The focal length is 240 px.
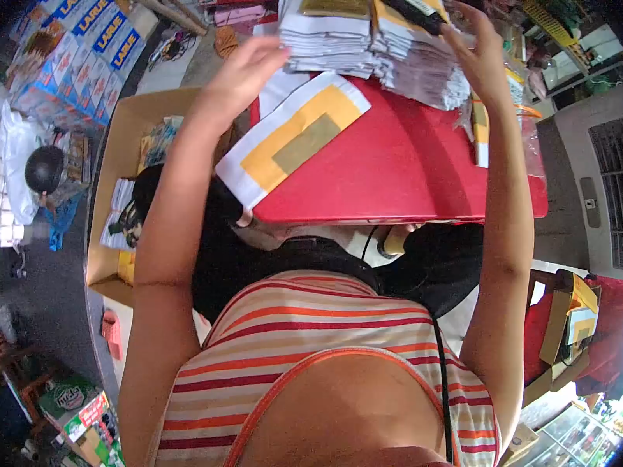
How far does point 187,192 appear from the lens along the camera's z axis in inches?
8.19

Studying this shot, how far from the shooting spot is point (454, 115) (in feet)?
1.100

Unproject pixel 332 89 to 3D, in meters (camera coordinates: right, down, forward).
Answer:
(0.031, -0.213, 0.310)

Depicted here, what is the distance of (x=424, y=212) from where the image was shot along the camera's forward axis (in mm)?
344

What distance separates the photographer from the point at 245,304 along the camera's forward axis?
20.5 cm

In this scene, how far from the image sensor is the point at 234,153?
31.9 centimetres

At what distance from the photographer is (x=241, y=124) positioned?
0.443 m

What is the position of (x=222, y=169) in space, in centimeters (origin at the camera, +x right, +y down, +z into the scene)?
(-12.7, -9.2, 32.0)

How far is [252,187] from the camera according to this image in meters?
0.316

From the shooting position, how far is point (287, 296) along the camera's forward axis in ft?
0.692

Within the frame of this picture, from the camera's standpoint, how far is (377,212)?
342 mm

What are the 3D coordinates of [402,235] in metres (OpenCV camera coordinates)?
(0.296, 0.004, 0.748)

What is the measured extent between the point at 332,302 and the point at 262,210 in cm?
17.7
